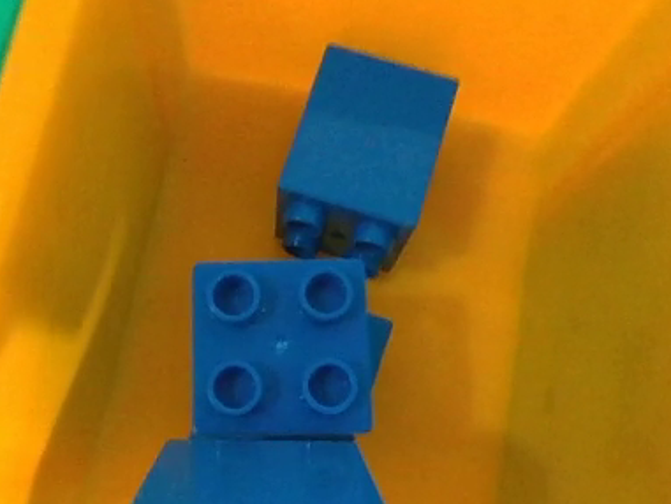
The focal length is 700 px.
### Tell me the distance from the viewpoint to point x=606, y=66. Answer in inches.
It's 6.4 inches away.

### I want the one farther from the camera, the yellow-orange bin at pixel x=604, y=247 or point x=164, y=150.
Point x=164, y=150 lies farther out.

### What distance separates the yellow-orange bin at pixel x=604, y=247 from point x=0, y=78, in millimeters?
About 117 millimeters apart.

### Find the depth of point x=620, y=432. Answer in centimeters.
12.0 centimeters or so.

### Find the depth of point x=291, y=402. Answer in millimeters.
About 116 millimeters.

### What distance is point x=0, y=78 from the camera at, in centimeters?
Roughly 10.7 centimeters from the viewpoint.

